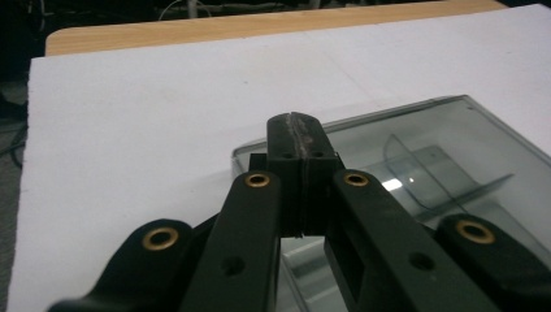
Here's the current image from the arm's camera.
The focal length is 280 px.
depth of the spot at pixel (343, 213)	7.2 cm
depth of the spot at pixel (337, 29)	37.1 cm
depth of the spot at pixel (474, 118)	20.7 cm
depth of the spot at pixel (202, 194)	18.9 cm
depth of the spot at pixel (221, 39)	33.2 cm
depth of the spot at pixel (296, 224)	8.9 cm
